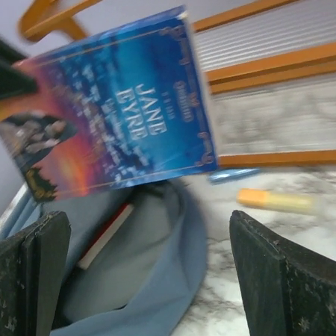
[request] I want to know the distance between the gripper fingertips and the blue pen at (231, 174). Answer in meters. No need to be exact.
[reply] 0.38
